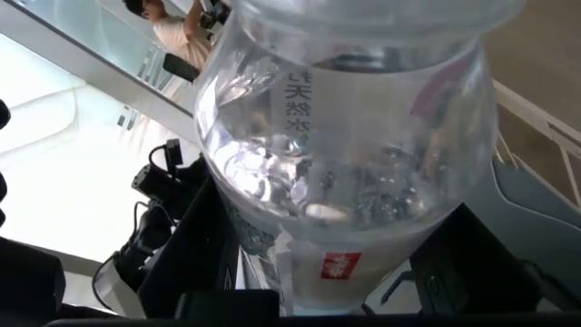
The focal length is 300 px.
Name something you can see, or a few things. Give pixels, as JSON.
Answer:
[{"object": "clear bottle", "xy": [345, 182]}]

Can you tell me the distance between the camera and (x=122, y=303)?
1.740ft

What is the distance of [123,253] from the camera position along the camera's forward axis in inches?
21.38

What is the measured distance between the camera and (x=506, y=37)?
558 mm

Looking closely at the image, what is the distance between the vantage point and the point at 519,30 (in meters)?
0.543

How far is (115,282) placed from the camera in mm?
533

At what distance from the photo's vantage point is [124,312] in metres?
0.526
